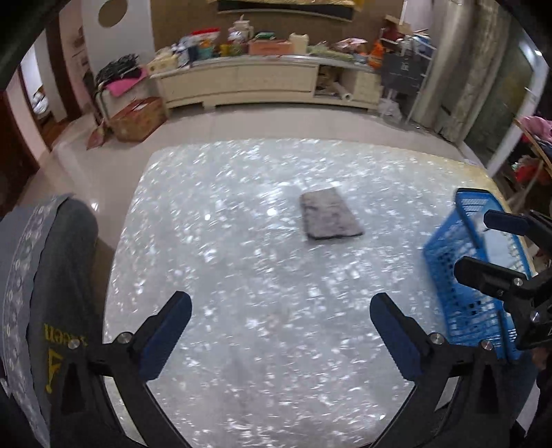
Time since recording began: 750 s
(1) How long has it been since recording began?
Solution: 750 seconds
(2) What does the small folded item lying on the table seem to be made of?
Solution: It seems to be made of fabric.
(3) What's the distance to the shiny white table near (242, 275) from the camera position? (Unit: cm)
Solution: 27.2
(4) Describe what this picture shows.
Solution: A view from above shows black gripper fingers over a pale, floral-patterned table with a folded grayish cloth on it, a blue container at the right, and a cluttered low cabinet in the background.
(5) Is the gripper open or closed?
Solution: The gripper is open.
